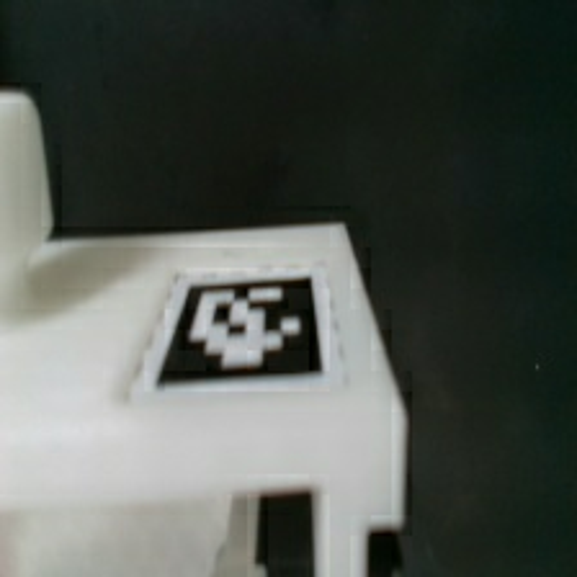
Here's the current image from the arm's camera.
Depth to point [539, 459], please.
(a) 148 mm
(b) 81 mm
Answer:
a
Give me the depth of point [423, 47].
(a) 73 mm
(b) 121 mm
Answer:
b
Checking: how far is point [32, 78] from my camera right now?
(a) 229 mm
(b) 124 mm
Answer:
b
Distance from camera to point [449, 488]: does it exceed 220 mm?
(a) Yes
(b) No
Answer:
b
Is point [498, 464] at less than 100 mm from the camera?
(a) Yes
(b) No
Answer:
b
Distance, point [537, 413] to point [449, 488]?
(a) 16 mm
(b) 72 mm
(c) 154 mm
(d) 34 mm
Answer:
d
